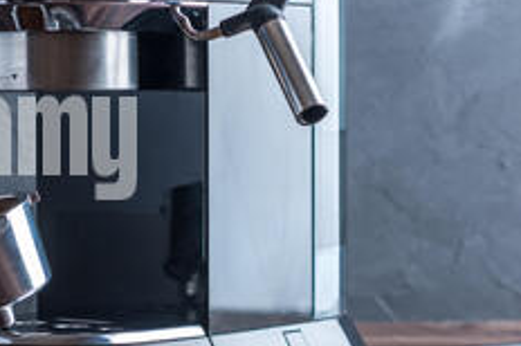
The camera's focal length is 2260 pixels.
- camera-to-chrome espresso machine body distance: 1.3 m
